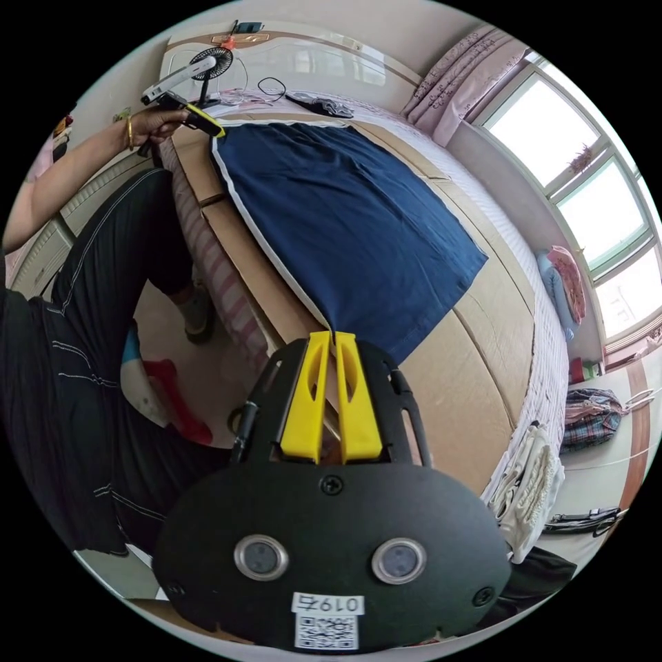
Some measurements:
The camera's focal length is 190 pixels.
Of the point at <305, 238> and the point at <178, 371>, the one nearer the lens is the point at <305, 238>.
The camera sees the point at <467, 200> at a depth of 714 mm.
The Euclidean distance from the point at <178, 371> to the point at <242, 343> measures 799 mm.
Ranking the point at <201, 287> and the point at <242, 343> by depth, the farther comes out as the point at <201, 287>.
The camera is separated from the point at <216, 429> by 775 mm.
